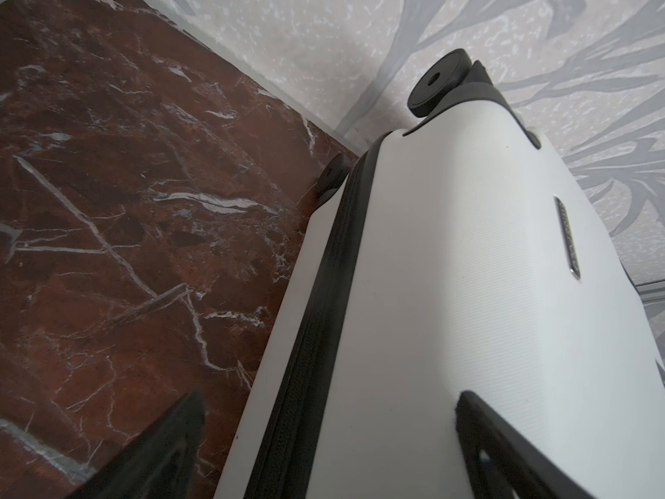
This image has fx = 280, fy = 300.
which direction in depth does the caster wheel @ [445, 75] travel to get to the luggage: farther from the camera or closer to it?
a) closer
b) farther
a
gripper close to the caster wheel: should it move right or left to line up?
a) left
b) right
b
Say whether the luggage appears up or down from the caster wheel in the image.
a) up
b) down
b
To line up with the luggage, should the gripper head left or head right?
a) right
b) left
a
